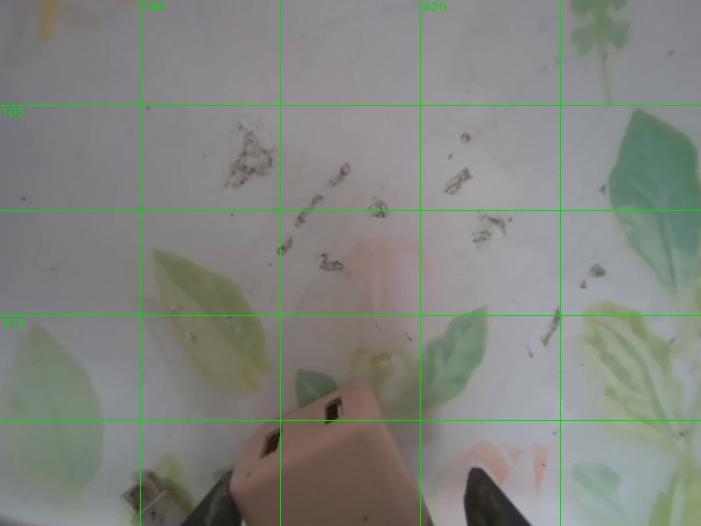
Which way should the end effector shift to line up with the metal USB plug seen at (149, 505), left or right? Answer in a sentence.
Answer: That's left.
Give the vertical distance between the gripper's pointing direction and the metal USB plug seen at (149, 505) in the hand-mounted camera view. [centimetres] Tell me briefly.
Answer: Target offset 1.0cm down.
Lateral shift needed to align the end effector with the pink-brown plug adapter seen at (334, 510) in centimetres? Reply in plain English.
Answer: For the pink-brown plug adapter seen at (334, 510): 0.6cm to the left.
